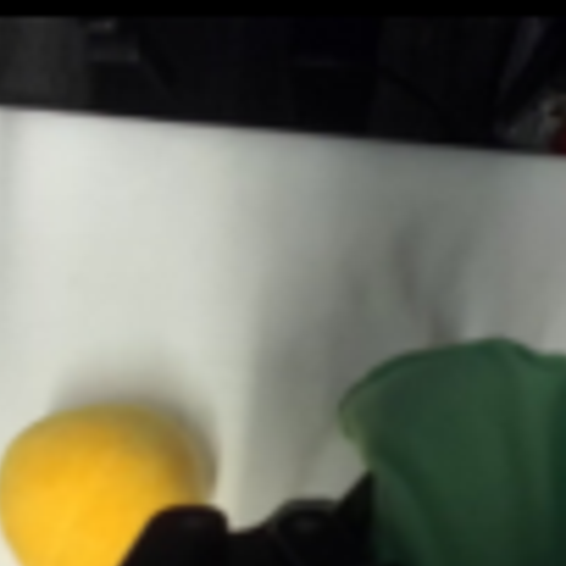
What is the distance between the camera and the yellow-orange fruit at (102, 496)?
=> 20.6 cm
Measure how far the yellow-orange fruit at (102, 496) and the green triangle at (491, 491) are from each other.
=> 13.0 cm
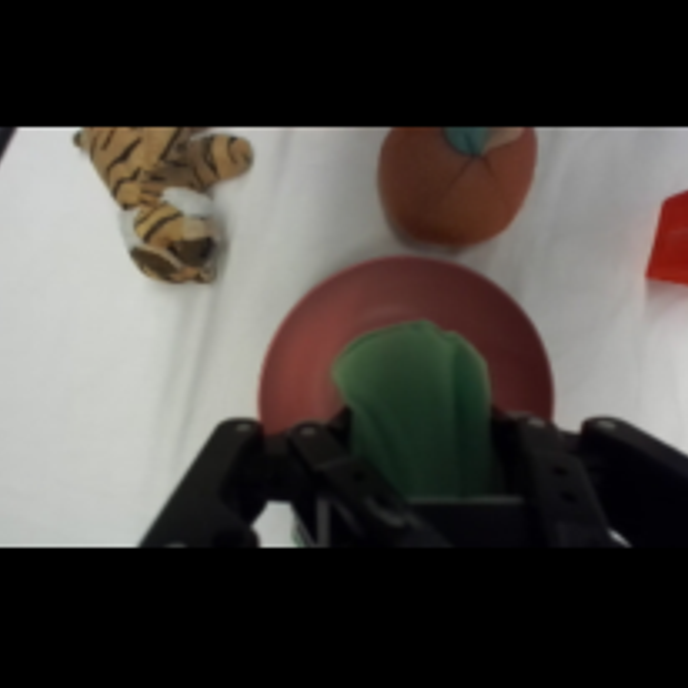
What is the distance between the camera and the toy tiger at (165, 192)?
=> 24.9 cm
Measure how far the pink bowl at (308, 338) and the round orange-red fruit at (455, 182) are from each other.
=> 13.1 cm
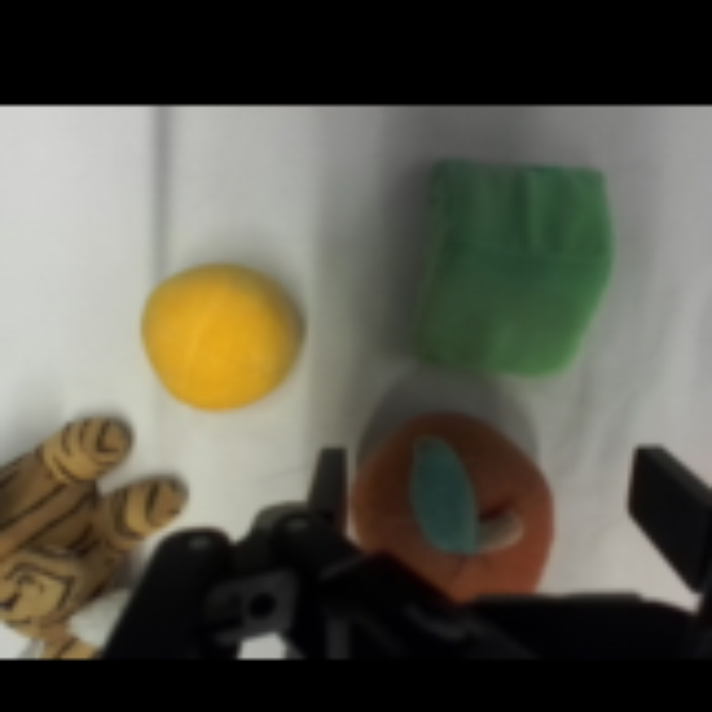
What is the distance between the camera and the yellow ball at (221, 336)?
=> 22.2 cm
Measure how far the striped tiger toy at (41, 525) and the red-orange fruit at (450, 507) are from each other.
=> 19.3 cm
